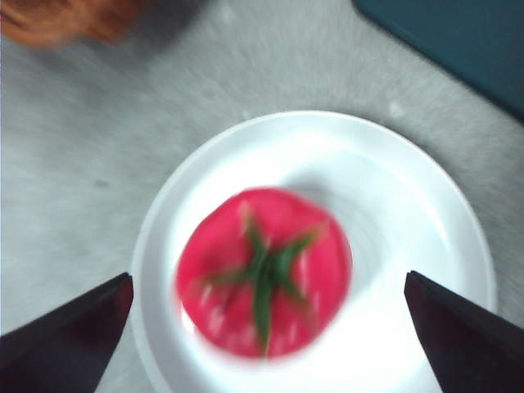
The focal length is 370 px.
With respect to the fingers, the white plate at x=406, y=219 is located on the right.
The forward distance from the fingertips along the gripper's axis to the white plate is 7.6 cm.
Measured from the fingertips, the tomato is 2.8 cm away.
